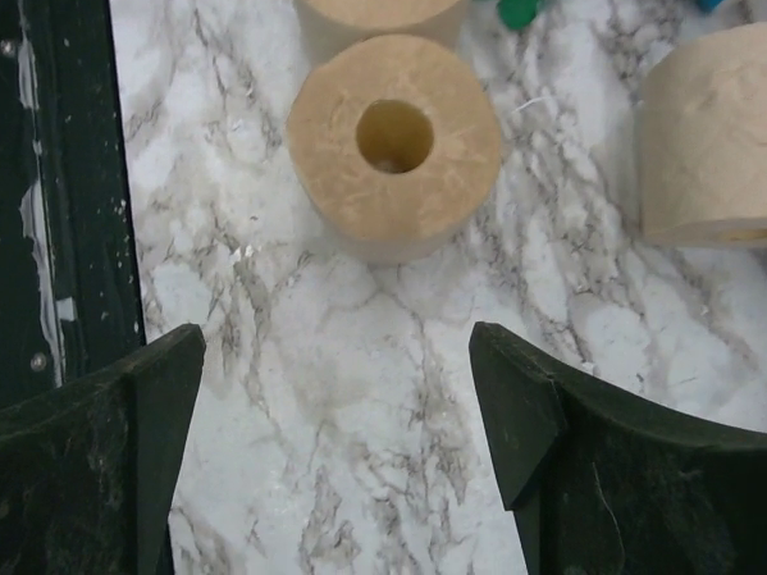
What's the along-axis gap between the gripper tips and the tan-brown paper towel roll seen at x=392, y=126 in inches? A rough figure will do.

6 inches.

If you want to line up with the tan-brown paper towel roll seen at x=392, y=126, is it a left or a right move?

Right.

